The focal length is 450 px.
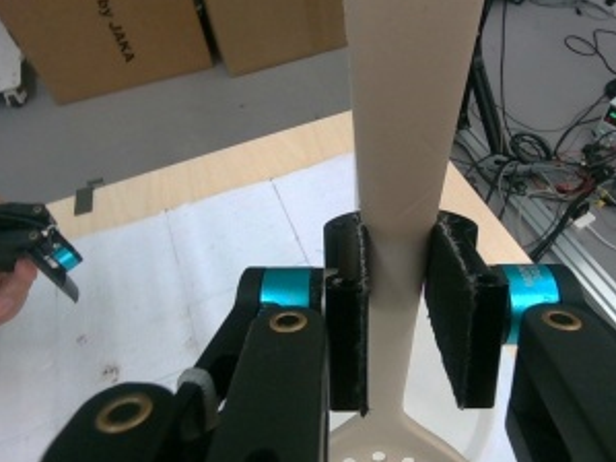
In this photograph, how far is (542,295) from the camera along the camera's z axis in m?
0.075

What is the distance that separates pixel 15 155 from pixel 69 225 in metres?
1.417

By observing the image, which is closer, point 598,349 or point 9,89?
point 598,349

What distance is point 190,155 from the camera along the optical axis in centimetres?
160.3

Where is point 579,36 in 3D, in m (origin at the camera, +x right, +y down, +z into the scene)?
(1.151, -0.826, 1.787)

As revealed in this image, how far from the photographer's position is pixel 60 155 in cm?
169.6

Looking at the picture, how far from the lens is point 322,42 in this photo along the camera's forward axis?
1.885 metres

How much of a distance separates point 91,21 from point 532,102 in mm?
1609

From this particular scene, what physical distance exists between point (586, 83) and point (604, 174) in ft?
1.720

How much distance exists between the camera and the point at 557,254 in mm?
1166

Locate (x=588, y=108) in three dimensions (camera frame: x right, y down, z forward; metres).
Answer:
(1.004, -0.440, 1.512)

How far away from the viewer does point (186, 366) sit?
1.361 ft

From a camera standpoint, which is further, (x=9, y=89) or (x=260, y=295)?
(x=9, y=89)

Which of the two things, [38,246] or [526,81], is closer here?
[38,246]

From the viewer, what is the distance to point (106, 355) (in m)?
0.432

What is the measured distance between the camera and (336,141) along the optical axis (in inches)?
23.61

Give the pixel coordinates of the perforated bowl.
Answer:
[398,456]

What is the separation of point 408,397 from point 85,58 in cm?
183.3
